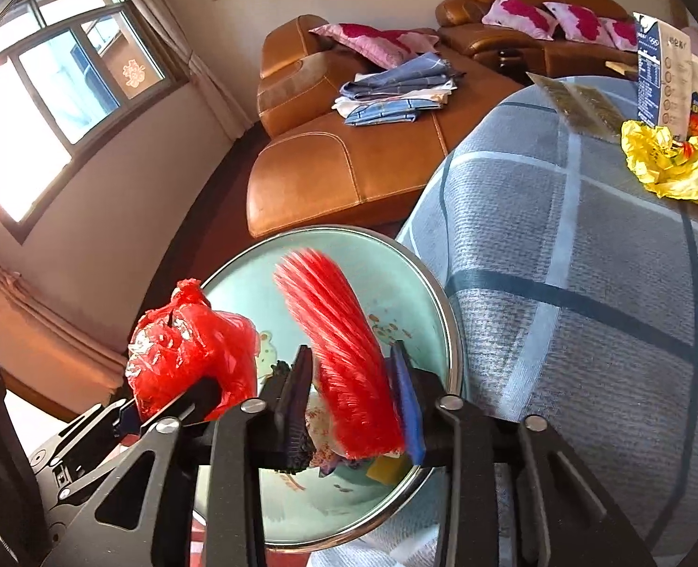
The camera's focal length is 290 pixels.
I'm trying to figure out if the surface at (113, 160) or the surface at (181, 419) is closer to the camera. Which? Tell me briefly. Should be the surface at (181, 419).
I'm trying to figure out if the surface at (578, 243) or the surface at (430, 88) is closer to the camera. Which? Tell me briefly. Should be the surface at (578, 243).
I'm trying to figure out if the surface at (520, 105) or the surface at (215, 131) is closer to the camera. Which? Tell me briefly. Should be the surface at (520, 105).
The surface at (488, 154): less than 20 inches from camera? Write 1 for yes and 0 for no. 1
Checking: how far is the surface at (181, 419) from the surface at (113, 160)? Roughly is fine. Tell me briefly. About 69 inches apart.
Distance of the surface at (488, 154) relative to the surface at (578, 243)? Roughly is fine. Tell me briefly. roughly 4 inches
